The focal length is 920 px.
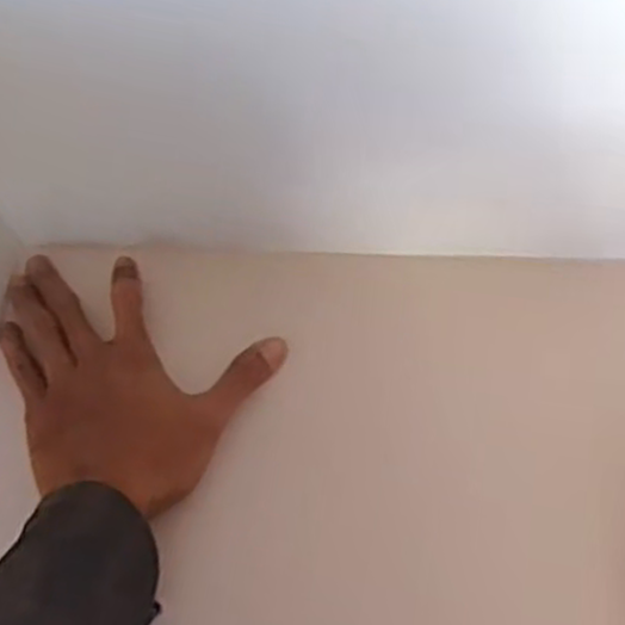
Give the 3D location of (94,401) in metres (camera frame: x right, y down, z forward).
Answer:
(-0.124, 0.049, 0.536)

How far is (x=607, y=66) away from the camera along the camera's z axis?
0.53 metres

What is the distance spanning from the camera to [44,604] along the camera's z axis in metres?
0.42

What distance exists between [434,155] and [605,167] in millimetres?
105

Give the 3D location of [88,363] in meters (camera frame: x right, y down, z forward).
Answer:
(-0.133, 0.029, 0.557)

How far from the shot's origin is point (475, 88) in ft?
1.85

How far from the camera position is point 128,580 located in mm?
463

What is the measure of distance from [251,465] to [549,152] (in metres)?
0.27

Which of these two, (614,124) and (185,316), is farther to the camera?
(185,316)

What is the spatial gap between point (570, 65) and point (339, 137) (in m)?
0.15

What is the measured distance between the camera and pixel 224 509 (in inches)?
23.11

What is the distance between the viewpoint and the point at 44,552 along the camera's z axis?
1.457 ft

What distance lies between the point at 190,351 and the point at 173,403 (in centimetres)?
8.2

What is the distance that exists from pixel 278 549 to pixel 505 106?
310 mm

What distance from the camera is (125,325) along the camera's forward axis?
56.0cm

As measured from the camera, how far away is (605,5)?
0.52 m

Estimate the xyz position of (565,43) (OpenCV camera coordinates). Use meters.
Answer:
(0.153, -0.162, 0.538)

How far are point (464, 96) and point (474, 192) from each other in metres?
0.06

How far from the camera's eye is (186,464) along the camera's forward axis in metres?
0.53
